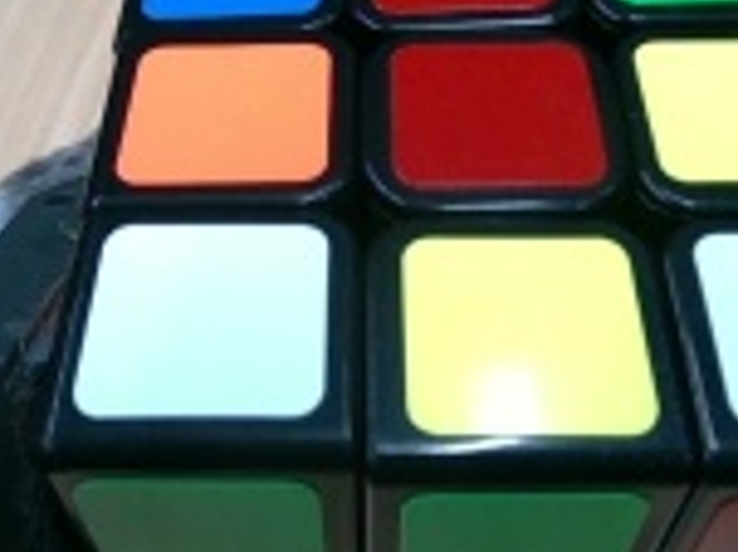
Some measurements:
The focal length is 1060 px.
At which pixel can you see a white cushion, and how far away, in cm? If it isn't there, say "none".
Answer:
none
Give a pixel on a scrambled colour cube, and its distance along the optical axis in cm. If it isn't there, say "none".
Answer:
<510, 202>, 7.4 cm
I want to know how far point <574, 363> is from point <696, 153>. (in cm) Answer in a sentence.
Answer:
That's roughly 2.0 cm.
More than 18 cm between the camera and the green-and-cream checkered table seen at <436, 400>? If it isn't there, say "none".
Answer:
none
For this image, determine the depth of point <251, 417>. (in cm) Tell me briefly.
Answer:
Estimated at 6.7 cm.
